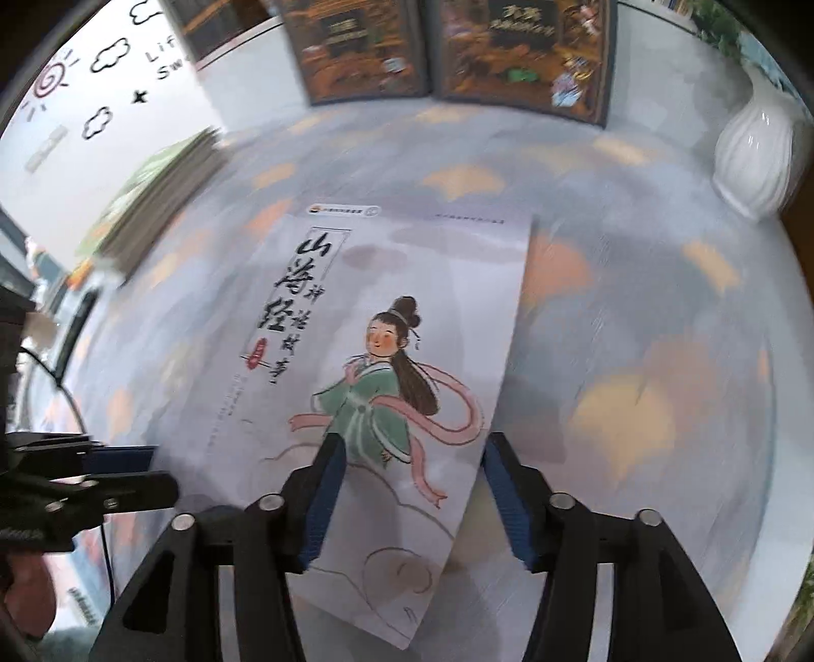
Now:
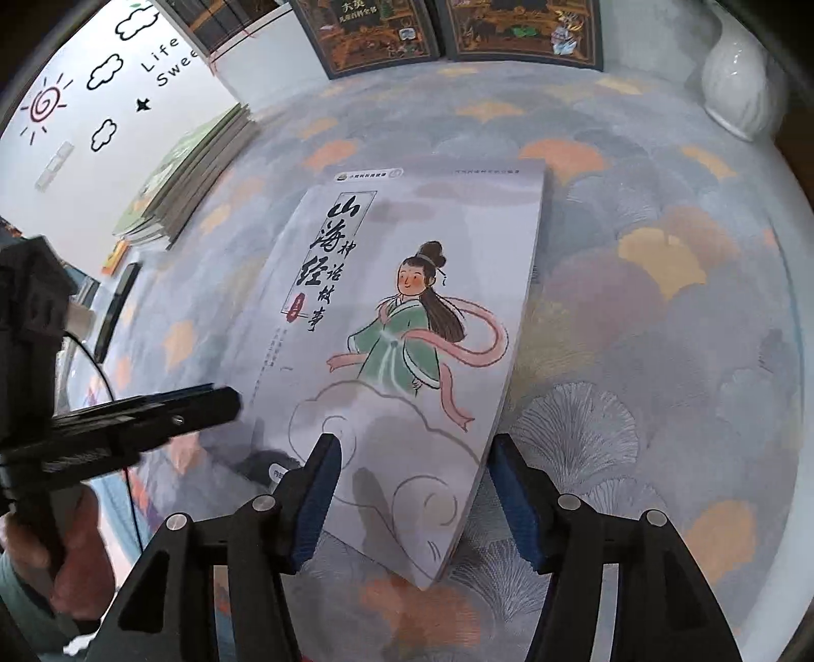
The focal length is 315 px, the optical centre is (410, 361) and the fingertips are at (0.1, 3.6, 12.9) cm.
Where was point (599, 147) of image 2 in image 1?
[590, 223]
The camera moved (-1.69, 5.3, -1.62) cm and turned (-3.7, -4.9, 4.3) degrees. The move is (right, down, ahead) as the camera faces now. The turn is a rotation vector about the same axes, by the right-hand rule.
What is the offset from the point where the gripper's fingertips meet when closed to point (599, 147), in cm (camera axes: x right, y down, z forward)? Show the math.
Match in image 1: (590, 223)
Lens distortion: too large to triangulate
Depth ≈ 15.0 cm
Right of the camera ≈ 13.1 cm
Down from the camera ≈ -14.8 cm
Offset = (right, down, depth) - fingertips = (13.1, -14.8, 15.0) - (0.1, 3.6, 12.9) = (13.0, -18.4, 2.1) cm
Between the fingers? no
